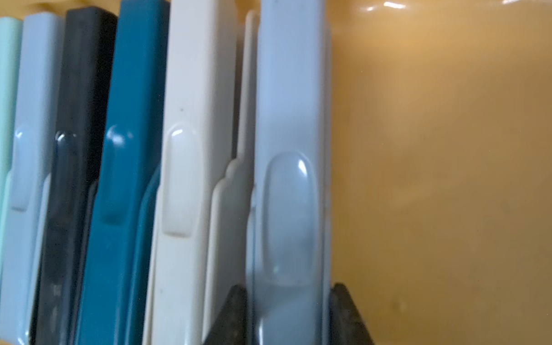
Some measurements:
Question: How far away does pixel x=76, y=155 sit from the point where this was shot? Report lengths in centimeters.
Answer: Around 12.8cm.

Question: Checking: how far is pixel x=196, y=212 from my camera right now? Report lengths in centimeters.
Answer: Around 10.6cm.

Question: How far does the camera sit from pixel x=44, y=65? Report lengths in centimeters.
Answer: Around 13.5cm.

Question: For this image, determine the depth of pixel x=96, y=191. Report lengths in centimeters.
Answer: Around 12.9cm.

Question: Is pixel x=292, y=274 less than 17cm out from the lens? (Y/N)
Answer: Y.

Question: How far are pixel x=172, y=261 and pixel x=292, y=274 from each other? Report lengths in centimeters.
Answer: Around 4.7cm.

